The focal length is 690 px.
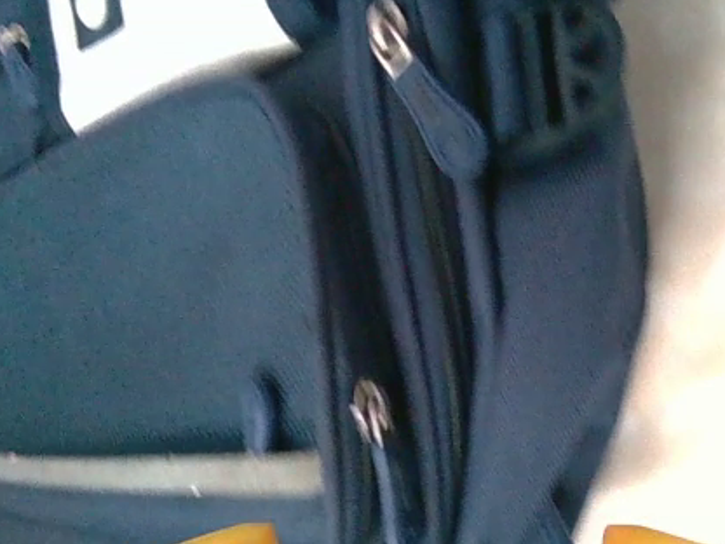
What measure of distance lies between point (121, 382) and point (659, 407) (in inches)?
6.50

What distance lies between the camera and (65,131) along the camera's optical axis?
256 millimetres

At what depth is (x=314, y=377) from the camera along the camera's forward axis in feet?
0.535

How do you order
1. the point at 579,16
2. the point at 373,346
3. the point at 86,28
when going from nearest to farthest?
the point at 579,16
the point at 373,346
the point at 86,28

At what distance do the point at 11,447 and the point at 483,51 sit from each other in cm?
23.9

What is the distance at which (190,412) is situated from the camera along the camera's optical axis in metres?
0.202

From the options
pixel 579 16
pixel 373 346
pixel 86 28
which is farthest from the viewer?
pixel 86 28

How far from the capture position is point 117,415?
229 millimetres

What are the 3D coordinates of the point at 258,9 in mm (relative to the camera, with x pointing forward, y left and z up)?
(181, 26, 67)

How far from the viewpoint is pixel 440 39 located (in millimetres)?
149

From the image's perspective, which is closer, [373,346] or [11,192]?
[373,346]

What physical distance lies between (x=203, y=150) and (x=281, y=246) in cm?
4.1

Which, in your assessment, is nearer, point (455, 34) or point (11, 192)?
point (455, 34)

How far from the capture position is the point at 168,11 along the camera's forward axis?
0.683 ft

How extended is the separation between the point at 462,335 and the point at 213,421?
0.259 ft

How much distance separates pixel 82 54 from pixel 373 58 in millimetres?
127

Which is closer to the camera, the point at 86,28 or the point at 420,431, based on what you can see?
the point at 420,431

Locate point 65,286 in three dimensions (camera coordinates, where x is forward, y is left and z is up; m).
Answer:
(0.245, 0.101, -0.005)

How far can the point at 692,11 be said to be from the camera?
0.166 meters

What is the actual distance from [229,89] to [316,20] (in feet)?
0.096

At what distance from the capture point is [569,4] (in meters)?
0.135

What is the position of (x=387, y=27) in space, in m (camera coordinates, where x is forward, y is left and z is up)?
(0.153, -0.006, 0.054)

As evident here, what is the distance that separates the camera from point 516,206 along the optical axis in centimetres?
14.8
